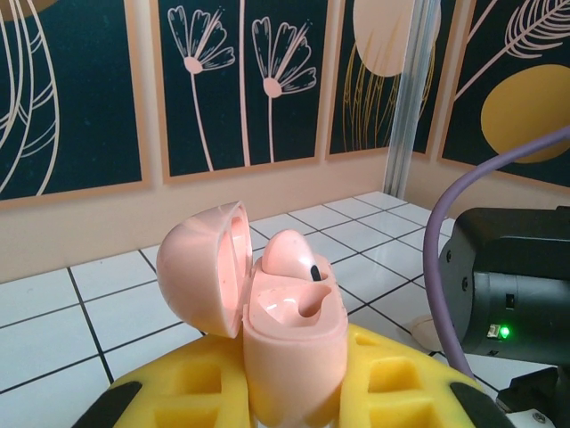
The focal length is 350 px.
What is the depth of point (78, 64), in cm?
43.3
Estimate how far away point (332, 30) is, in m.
0.654
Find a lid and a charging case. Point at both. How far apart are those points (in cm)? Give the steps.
Lid: pixel (203, 276), depth ~ 6.1 cm
Charging case: pixel (295, 344), depth ~ 5.9 cm
Difference in the image plane ~ 1.9 cm
Depth difference = 6.1 - 5.9 = 0.2 cm
Straight-line distance = sqrt(difference in the image plane**2 + depth difference**2) = sqrt(1.9**2 + 0.2**2) = 1.9 cm
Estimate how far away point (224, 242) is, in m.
0.075
